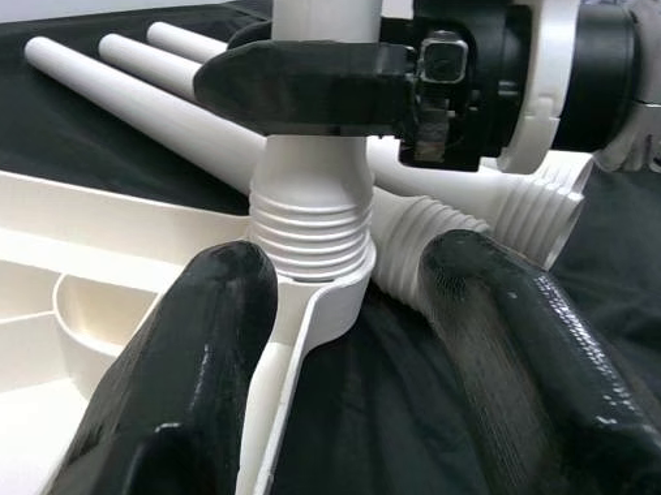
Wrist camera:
- Please report the distance between the lens and the spot at (164,127).
- 33.3 centimeters
- How much distance lies between the spot at (657,133) and the spot at (596,334), point to point?
- 11.9 centimeters
- The spot at (570,68) or the spot at (316,490), which one's closer?
- The spot at (570,68)
- Straight-line distance, the spot at (164,127) to the spot at (376,73)?
- 22.3 centimeters
- How far is the spot at (657,133) from me, looking through this camera?
- 15.9 centimeters
- Determine whether the spot at (376,73) is located at a distance greater than 30 centimeters from the camera.
- No
- How far away does the spot at (553,309) sit from the point where this was shot?
- 6.9 centimeters
- Estimate the distance that separates the spot at (553,309) and the spot at (570,68).
- 10.2 centimeters
